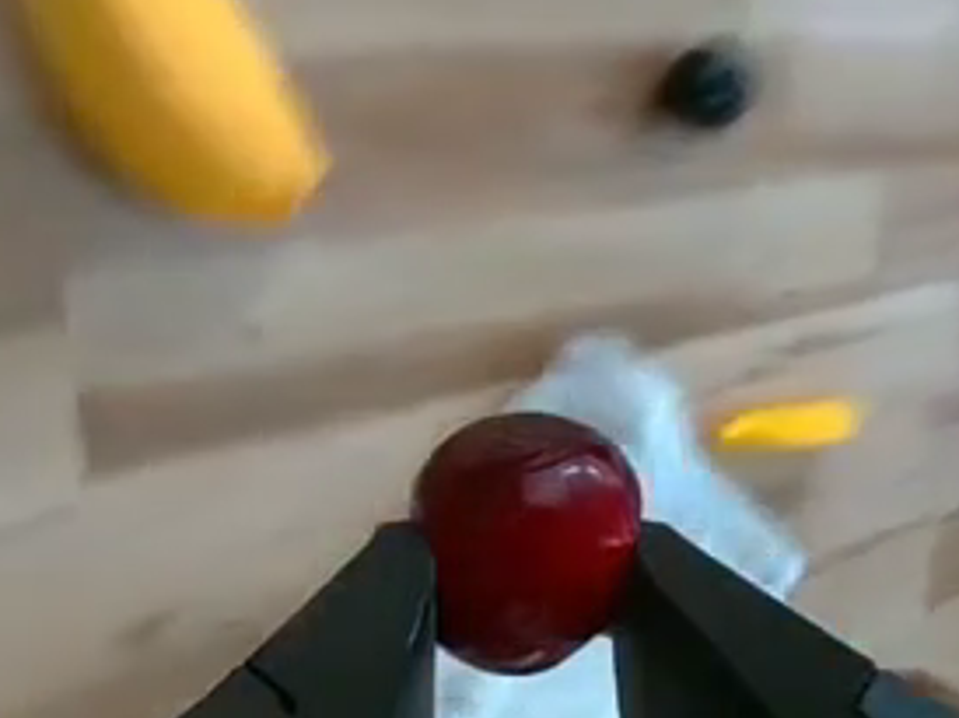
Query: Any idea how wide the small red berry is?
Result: 1.8 cm.
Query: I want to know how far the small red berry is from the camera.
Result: 9.6 cm.
